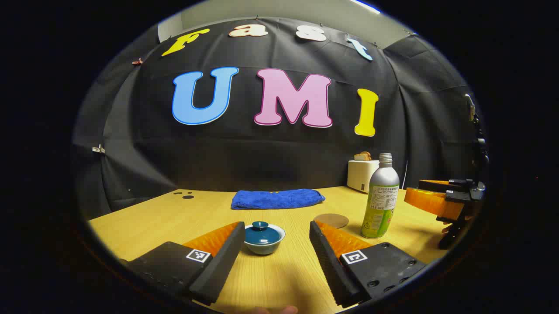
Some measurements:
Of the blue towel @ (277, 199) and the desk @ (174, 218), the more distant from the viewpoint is the blue towel.
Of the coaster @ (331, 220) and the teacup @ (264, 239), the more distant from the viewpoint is the coaster.
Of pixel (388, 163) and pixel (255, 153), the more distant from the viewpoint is pixel (255, 153).
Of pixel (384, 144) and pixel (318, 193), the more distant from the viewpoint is pixel (384, 144).
